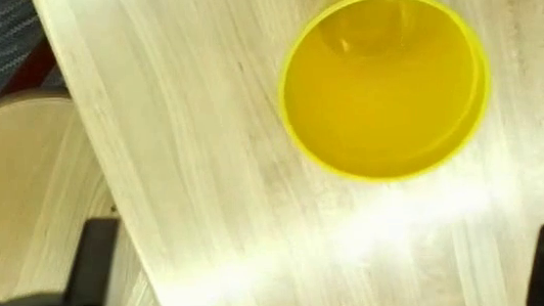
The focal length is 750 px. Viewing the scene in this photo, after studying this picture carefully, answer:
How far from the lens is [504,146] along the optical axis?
0.47m

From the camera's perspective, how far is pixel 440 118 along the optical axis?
1.159ft

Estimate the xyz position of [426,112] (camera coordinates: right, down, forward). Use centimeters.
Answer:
(7.2, -1.9, 36.5)

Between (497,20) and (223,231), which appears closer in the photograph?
(497,20)

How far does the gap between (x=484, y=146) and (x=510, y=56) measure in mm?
57

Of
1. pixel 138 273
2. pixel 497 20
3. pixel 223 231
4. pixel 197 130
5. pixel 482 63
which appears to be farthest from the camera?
pixel 138 273

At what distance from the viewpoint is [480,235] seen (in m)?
0.49

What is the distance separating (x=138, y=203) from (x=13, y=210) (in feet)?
1.44

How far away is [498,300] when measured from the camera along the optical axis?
0.51m

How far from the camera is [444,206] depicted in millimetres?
487

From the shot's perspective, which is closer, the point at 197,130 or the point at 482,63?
the point at 482,63

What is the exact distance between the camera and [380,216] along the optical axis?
0.49 metres

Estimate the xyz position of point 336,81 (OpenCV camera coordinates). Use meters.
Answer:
(0.034, -0.038, 0.407)

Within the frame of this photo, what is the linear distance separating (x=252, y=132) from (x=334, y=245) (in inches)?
3.82

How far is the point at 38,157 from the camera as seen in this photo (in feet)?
2.78

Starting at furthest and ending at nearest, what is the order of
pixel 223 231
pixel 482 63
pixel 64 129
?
pixel 64 129
pixel 223 231
pixel 482 63

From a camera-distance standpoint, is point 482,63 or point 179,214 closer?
point 482,63

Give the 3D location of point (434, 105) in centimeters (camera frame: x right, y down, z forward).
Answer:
(7.5, -2.2, 36.4)

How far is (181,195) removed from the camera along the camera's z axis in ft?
1.63

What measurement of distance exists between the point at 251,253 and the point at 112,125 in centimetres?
12.8

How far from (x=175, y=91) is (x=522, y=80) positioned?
0.20 meters

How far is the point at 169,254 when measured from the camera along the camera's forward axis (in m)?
0.52

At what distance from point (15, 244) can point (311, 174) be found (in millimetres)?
549
